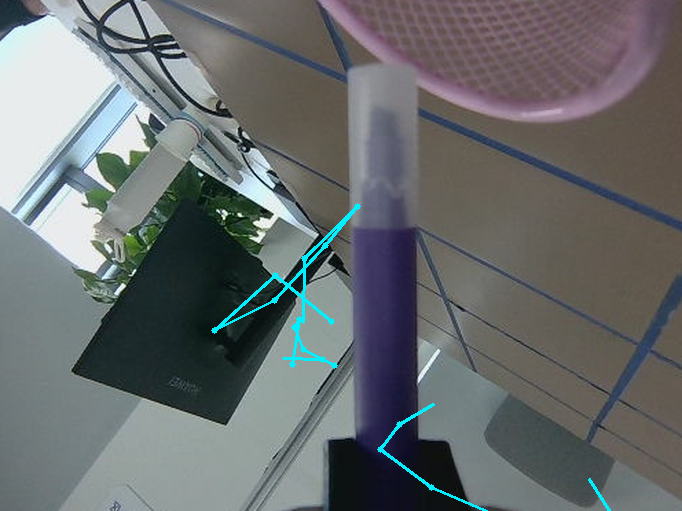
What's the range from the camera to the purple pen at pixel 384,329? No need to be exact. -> 14cm.
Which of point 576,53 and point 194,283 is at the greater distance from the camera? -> Point 194,283.
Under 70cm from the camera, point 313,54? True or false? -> True.
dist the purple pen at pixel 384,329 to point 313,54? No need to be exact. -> 35cm.
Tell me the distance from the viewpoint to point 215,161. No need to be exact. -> 135cm.
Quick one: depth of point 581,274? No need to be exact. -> 50cm.
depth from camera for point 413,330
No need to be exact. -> 14cm.
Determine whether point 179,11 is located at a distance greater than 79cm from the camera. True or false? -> False.
